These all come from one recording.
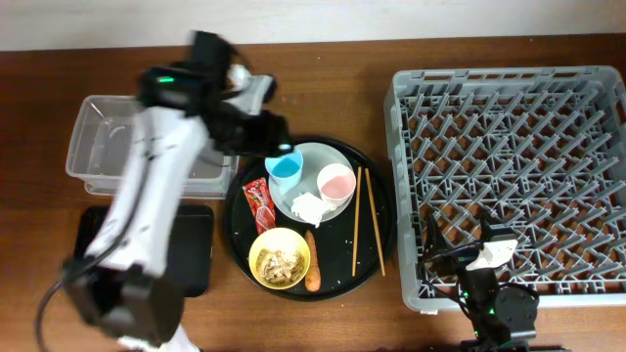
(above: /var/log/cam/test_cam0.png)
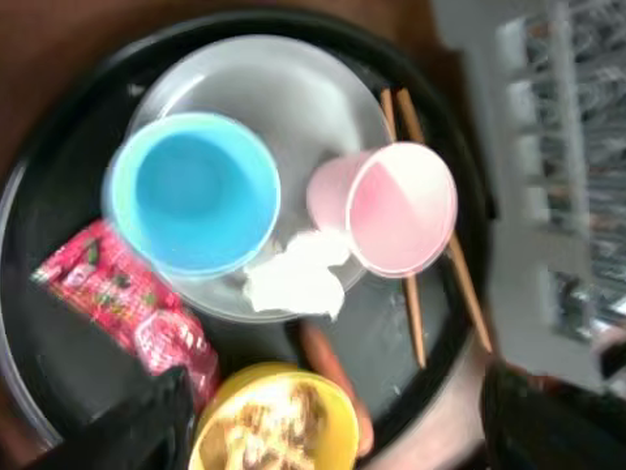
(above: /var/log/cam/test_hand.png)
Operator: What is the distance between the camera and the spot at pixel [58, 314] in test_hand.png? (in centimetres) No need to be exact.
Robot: 27 centimetres.
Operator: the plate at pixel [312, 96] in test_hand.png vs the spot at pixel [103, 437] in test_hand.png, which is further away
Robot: The plate at pixel [312, 96] in test_hand.png.
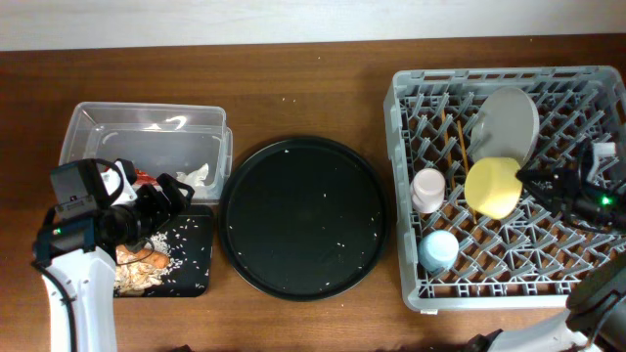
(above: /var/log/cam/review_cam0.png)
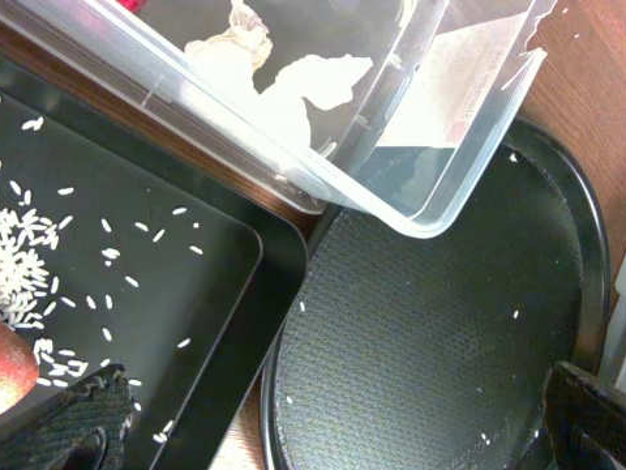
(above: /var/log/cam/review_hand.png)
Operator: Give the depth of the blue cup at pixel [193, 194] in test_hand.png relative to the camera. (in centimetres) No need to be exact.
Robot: 26 centimetres.
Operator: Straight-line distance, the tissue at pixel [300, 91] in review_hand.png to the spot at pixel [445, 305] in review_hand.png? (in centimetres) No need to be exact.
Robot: 20 centimetres.
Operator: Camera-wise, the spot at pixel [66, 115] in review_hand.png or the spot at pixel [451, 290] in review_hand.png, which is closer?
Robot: The spot at pixel [66, 115] in review_hand.png.
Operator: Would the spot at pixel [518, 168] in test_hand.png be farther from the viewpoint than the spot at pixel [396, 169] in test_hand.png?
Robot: Yes.
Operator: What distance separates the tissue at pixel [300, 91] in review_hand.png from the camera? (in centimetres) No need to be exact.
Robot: 22 centimetres.
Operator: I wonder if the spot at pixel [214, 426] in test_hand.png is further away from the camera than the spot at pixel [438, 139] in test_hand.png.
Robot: No.
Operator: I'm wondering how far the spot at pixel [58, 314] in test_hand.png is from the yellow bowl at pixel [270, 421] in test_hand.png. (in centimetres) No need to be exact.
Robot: 16 centimetres.
